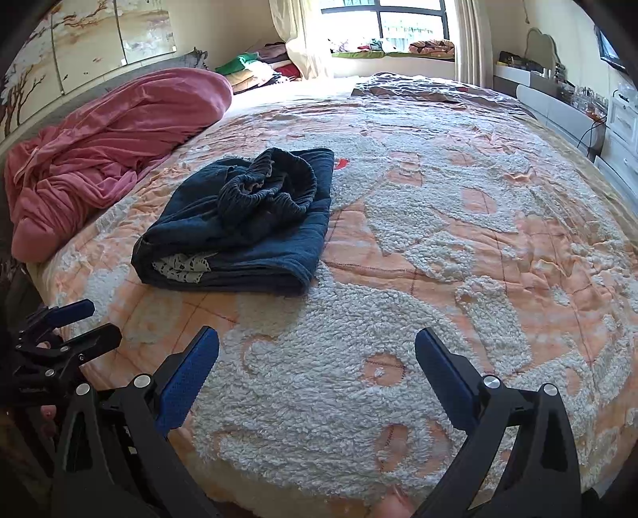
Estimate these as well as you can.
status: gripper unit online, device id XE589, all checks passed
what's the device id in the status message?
XE589
In the actual world, the gathered waistband located at column 271, row 187 is how far from the point at column 271, row 365?
15.9cm
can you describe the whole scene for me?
it's a bedroom with a big bed covered in a fluffy peach and white patterned blanket, with a folded dark blue garment on top and a bunched-up pink cloth off to the left. black gripper arms with blue pads reach in from the bottom and left edges. behind the bed there's a window with light curtains, some piles of fabric and white furniture on the right.
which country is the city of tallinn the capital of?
tallinn is the capital of estonia.
Between the point at column 297, row 375 and the point at column 345, row 389, what's the distance?
3.0cm
Depth of the gathered waistband located at column 271, row 187 from the viewer?
22.2cm
Of the two, the point at column 345, row 389 and the point at column 375, row 208, which one is farther back?
The point at column 375, row 208
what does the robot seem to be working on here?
folding clothes on a bed
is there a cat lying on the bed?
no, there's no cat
